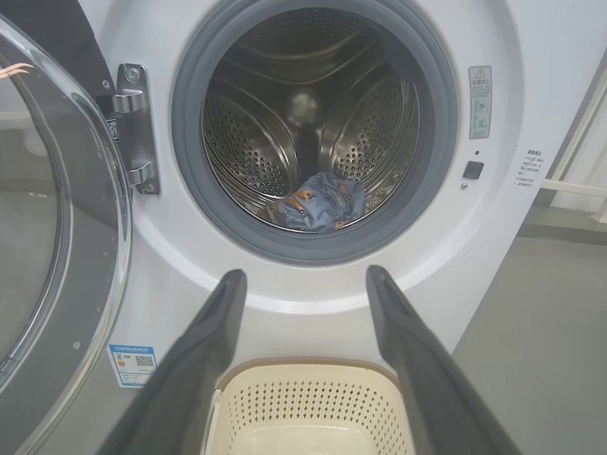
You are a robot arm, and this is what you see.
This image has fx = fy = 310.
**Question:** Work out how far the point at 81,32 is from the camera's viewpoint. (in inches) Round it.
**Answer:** 9

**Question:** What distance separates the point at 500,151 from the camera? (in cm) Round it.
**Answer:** 37

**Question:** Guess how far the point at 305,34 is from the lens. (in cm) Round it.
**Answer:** 60

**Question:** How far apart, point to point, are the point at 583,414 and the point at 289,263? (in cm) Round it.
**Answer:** 72

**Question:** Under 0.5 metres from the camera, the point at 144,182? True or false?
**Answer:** True.

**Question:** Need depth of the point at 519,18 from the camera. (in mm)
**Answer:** 293

